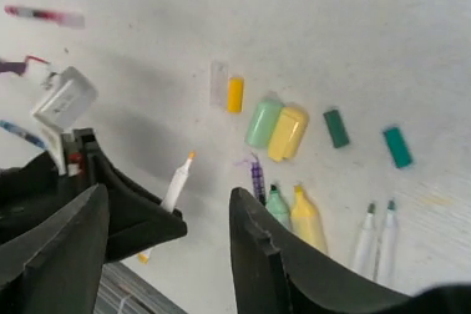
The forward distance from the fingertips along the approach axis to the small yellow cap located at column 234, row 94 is 23 centimetres.
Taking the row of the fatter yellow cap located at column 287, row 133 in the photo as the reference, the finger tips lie below it.
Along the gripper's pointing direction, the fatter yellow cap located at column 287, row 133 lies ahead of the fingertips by 18 centimetres.
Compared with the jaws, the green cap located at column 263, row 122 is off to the right.
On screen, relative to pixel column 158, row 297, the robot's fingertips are higher.
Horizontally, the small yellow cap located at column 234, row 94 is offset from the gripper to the right.
